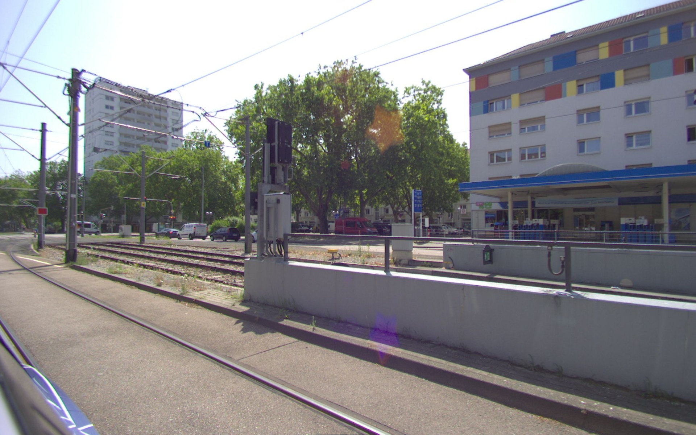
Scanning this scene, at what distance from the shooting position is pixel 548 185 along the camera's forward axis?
26127 mm

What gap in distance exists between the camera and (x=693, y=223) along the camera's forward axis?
95.7 ft

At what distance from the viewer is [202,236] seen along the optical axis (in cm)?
4271

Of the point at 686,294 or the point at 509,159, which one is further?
the point at 509,159

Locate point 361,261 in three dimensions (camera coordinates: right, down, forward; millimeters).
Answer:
(754, 1767, 14379)

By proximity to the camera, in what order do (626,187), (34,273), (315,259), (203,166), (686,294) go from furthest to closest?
(203,166) > (626,187) > (315,259) > (34,273) > (686,294)

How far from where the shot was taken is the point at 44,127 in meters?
22.1

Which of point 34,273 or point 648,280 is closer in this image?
point 648,280

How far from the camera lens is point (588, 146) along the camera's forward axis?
34223 mm

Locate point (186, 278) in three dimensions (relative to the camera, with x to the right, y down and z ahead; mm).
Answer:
(-4942, 1935, 11473)

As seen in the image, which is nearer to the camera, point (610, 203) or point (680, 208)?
point (610, 203)

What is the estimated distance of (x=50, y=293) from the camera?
782cm

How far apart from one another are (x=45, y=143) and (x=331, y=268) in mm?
20402

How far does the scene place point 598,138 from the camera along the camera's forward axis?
33.4 metres

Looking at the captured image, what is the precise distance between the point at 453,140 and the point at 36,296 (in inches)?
1910

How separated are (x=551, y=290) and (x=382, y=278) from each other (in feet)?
16.0

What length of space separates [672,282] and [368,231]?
32.8 meters

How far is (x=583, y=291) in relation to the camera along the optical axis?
29.9 ft

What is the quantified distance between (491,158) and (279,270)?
33089mm

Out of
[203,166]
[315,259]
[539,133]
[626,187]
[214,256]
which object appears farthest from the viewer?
[203,166]

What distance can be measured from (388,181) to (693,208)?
3045 cm

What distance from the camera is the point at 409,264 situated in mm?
13329

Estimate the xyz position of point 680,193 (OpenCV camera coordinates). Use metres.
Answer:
(27.21, -1.81, 29.13)
